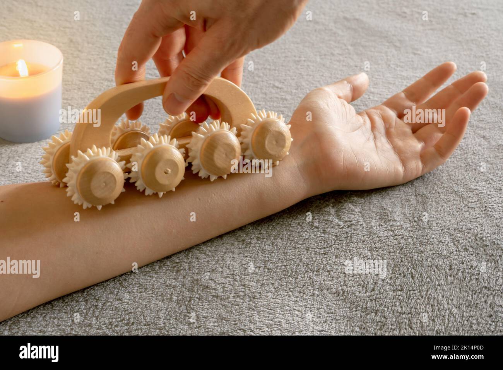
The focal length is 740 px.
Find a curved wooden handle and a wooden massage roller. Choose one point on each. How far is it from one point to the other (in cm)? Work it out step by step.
Curved wooden handle: pixel (148, 90), depth ≈ 57.9 cm
Wooden massage roller: pixel (163, 149), depth ≈ 57.3 cm
Offset in the image plane ≈ 4.8 cm
Depth offset = 57.9 - 57.3 = 0.6 cm
Distance = √(offset in the image plane² + depth offset²) = √(4.8² + 0.6²) = 4.8 cm
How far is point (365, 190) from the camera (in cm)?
68.6
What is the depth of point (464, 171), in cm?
72.2
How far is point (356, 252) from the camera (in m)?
0.615
